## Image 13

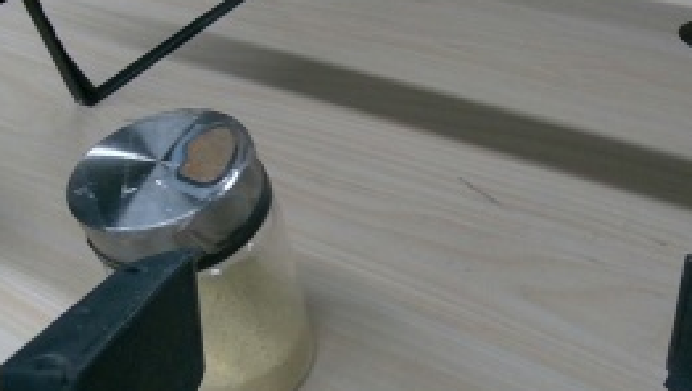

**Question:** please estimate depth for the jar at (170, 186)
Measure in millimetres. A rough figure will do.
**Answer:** About 161 millimetres.

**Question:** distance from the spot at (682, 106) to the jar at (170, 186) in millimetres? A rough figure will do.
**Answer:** About 316 millimetres.

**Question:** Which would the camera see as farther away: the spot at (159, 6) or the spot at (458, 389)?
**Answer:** The spot at (159, 6).

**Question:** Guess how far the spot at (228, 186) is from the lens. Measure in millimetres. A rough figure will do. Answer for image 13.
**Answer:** About 158 millimetres.

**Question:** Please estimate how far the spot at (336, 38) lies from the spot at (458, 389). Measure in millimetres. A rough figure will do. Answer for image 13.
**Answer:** About 292 millimetres.

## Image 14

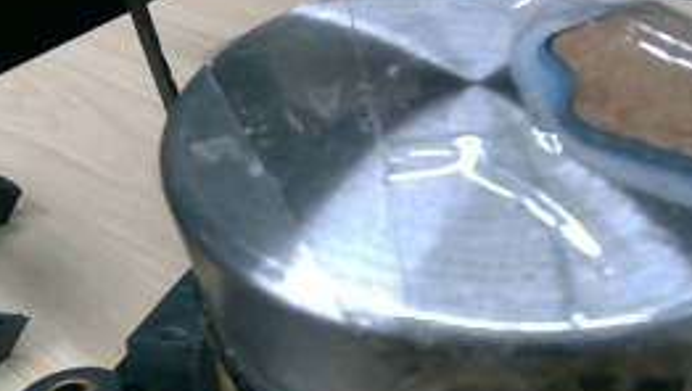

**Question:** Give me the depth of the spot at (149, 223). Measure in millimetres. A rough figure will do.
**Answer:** About 297 millimetres.

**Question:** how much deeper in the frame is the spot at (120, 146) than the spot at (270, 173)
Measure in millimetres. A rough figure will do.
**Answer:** About 287 millimetres.

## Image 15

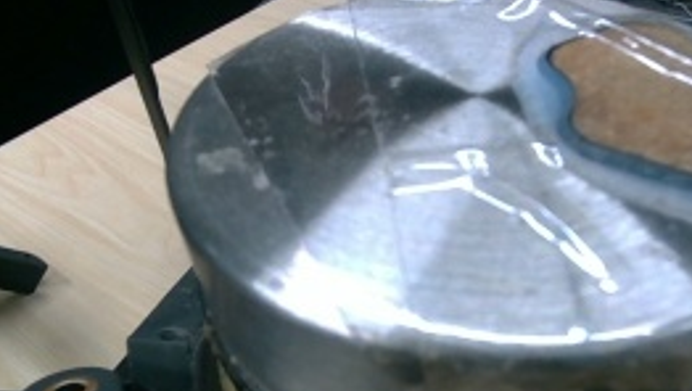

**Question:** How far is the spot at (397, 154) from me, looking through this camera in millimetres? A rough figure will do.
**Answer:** About 63 millimetres.

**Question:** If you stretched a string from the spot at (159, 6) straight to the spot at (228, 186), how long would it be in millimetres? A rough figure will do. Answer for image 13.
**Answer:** About 392 millimetres.

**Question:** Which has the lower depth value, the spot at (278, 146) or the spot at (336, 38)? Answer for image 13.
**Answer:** The spot at (278, 146).

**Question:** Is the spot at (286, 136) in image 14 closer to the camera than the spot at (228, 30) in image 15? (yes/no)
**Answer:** Yes.

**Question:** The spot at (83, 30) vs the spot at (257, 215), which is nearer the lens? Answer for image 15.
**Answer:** The spot at (257, 215).

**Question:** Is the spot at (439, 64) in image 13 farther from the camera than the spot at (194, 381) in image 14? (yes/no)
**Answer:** Yes.

